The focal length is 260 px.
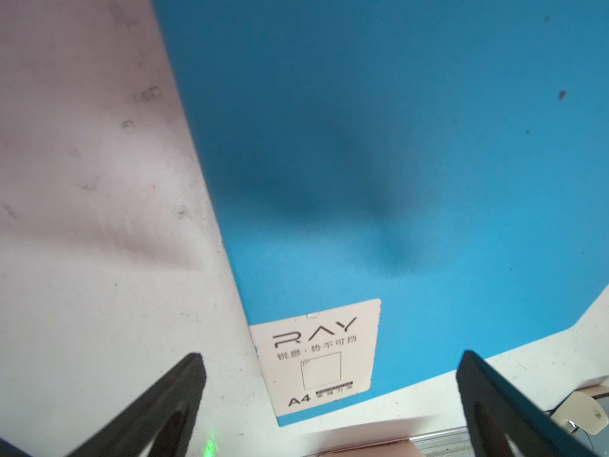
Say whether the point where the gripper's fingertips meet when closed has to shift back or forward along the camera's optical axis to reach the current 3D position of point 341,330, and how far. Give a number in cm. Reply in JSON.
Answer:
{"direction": "forward", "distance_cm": 2.5}

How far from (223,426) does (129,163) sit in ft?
0.65

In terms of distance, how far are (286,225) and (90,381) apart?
149 millimetres

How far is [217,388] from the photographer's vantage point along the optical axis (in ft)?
0.56

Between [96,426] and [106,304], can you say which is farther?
[96,426]

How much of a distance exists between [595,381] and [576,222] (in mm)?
321

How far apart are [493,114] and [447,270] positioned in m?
0.06

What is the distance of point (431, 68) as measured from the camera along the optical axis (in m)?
0.07

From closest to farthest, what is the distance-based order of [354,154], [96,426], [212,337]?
[354,154]
[212,337]
[96,426]

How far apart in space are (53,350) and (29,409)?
5.7 centimetres

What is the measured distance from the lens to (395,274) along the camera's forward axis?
10.8cm

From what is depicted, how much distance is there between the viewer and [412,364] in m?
0.15

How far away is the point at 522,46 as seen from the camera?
2.61 inches

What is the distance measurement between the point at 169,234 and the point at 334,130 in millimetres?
75

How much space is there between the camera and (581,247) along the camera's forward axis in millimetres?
122

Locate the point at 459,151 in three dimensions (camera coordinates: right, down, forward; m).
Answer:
(0.053, -0.024, 0.082)

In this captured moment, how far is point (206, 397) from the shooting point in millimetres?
176

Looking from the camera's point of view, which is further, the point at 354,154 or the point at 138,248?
the point at 138,248

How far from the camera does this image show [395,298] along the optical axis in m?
0.12

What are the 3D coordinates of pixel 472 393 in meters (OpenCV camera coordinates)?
(0.056, 0.051, 0.081)

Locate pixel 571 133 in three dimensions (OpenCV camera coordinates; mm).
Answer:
(96, -32, 83)

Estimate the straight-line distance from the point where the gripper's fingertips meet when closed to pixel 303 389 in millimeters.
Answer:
55

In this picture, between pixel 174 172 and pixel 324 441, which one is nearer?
pixel 174 172

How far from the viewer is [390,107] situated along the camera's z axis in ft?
0.24

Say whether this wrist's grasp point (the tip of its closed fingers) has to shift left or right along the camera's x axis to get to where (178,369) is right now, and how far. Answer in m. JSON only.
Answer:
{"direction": "left", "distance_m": 0.048}

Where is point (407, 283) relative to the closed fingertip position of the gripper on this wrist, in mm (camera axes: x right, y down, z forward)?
(40, -26, 18)

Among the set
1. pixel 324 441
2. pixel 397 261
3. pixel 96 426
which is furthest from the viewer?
pixel 324 441
